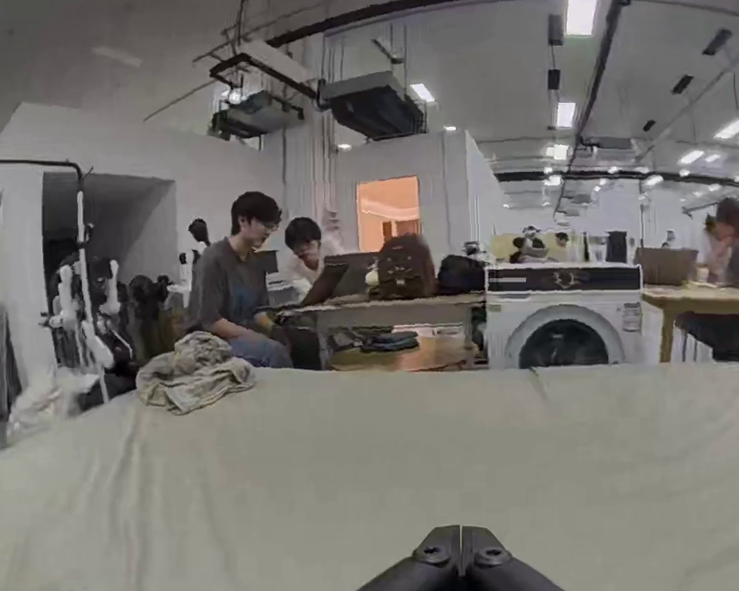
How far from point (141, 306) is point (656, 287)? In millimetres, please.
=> About 5074 mm.
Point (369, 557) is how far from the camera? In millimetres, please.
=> About 356 mm.
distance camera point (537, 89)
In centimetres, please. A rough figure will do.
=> About 692 cm.
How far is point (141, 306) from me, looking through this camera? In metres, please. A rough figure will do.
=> About 4.45 m.
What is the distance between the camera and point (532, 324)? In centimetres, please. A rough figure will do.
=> About 135 cm.
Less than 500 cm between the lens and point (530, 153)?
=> No.
